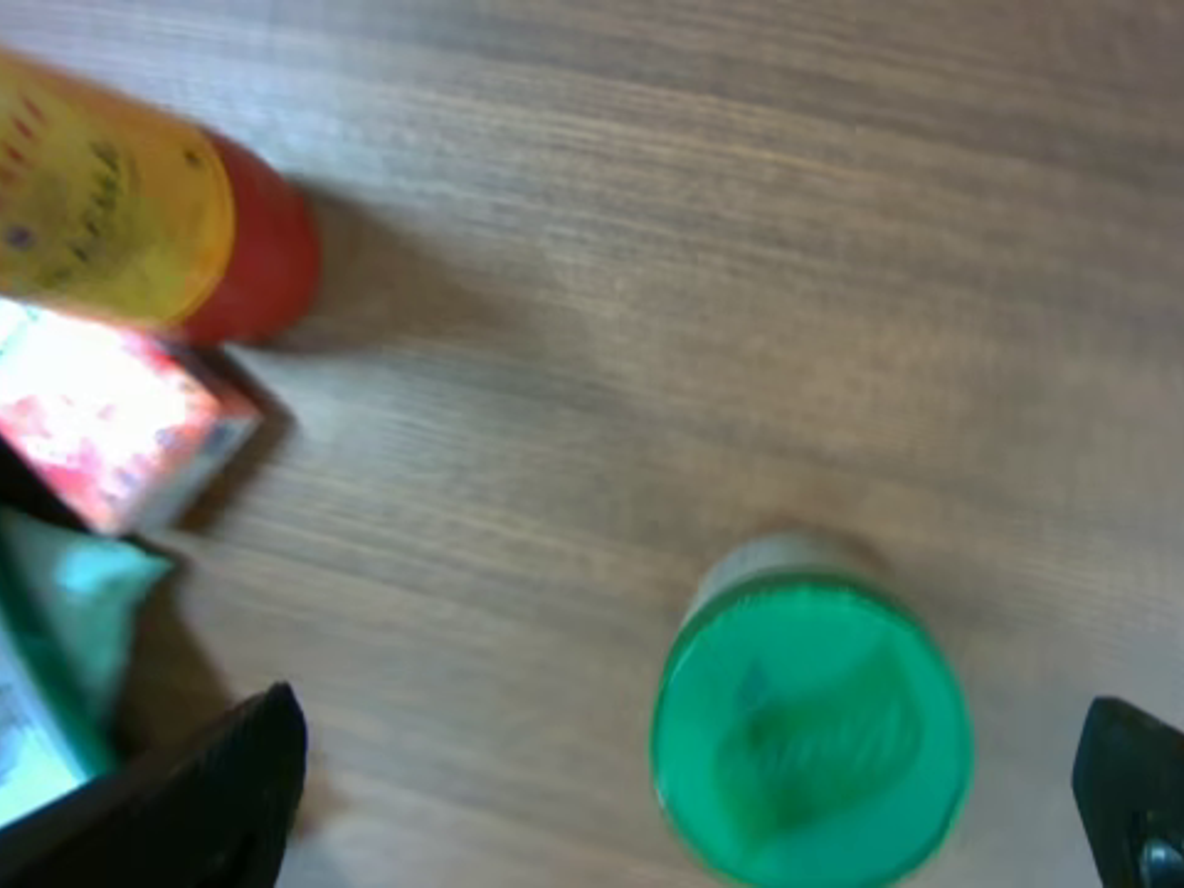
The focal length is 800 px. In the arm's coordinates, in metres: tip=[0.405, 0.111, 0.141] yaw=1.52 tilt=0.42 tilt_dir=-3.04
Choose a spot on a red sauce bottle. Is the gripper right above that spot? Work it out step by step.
Red sauce bottle: at (92, 210)
Going straight down, the gripper lands at: (713, 610)
Gap right in the image ≈ -0.133 m
Gap up in the image ≈ 0.083 m
Image right, in the arm's axes = (cos(yaw), sin(yaw)) = (cos(1.52), sin(1.52)) = (0.051, 0.999)
Image up, in the arm's axes = (-sin(yaw), cos(yaw)) = (-0.999, 0.051)
Move = gap right × image right + gap up × image up = -0.133 × (0.051, 0.999) + 0.083 × (-0.999, 0.051) = (-0.090, -0.129) m
Target = tip + move = (0.405, 0.111) + (-0.090, -0.129) = (0.315, -0.018) m
Distance to move = √((-0.090)² + (-0.129)²) = 0.157 m
Lined up (within 0.02 m)? 0.157 ≥ 0.02, so no
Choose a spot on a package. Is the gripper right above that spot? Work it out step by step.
Package: at (109, 408)
Going straight down, the gripper lands at: (713, 610)
Gap right in the image ≈ -0.182 m
Gap up in the image ≈ 0.043 m
Image right, in the arm's axes = (cos(yaw), sin(yaw)) = (cos(1.52), sin(1.52)) = (0.051, 0.999)
Image up, in the arm's axes = (-sin(yaw), cos(yaw)) = (-0.999, 0.051)
Move = gap right × image right + gap up × image up = -0.182 × (0.051, 0.999) + 0.043 × (-0.999, 0.051) = (-0.052, -0.180) m
Target = tip + move = (0.405, 0.111) + (-0.052, -0.180) = (0.353, -0.069) m
Distance to move = √((-0.052)² + (-0.180)²) = 0.187 m
Lined up (within 0.02 m)? 0.187 ≥ 0.02, so no
